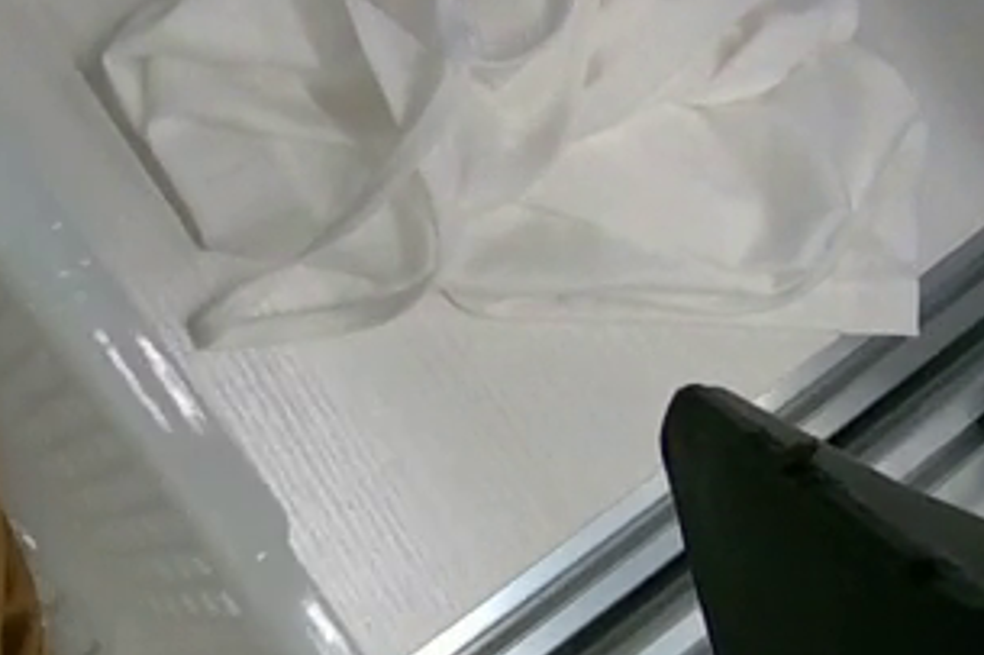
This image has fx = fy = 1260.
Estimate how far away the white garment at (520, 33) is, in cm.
37.9
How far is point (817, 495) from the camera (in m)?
0.111
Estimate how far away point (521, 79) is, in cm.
33.4
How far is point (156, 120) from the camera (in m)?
0.344
